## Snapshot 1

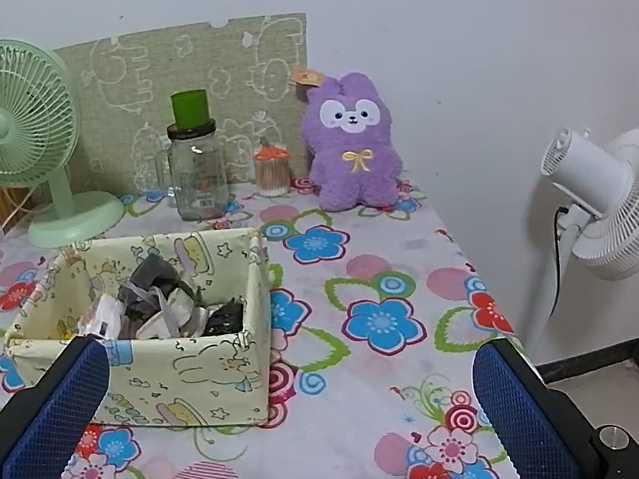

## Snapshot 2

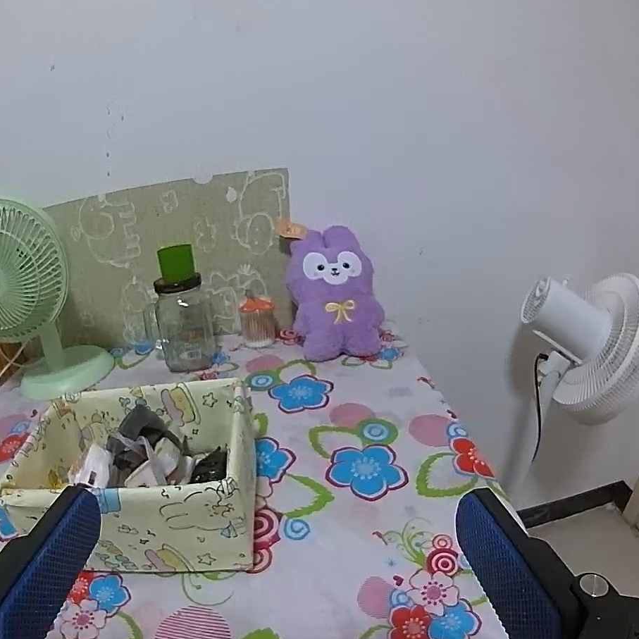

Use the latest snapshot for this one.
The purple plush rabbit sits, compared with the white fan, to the left in the photo.
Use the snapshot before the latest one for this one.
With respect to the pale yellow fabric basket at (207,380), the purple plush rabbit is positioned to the right in the frame.
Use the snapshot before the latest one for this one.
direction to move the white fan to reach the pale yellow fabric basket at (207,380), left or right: left
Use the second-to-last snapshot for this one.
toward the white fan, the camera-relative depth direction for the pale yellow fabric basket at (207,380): farther
